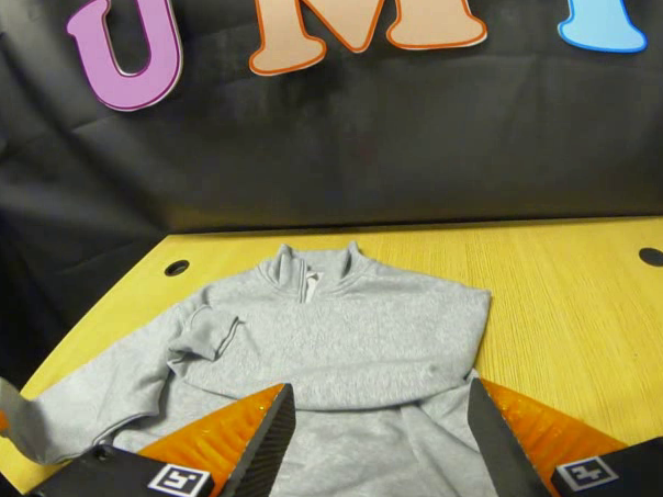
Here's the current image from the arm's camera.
**For this photo, is pixel (171, 293) or the yellow wooden table at (640, 356) closer to the camera? Use a full sentence. (Use skip if it's out of view.)**
Between pixel (171, 293) and the yellow wooden table at (640, 356), the one that comes first in depth is the yellow wooden table at (640, 356).

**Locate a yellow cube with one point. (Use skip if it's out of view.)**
skip

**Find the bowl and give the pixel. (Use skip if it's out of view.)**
skip

